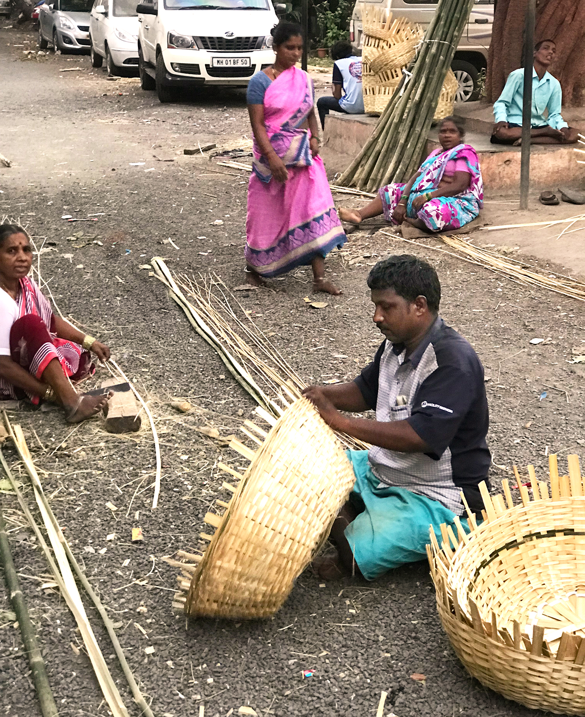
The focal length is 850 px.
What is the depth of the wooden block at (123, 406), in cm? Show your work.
Opposite edges: (112, 380), (113, 433)
Physical size ~ 22.8 cm
Size in pixels = sqrt((113 - 112)**2 + (433 - 380)**2) = 53 px
Distance = focal length * physical size / size in pixels = 850 * 22.8 / 53 = 365.7 cm
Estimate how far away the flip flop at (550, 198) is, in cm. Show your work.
Opposite edges: (538, 200), (558, 200)
Physical size ~ 16.1 cm
Size in pixels = 558 - 538 = 20 px
Distance = focal length * physical size / size in pixels = 850 * 16.1 / 20 = 684.3 cm
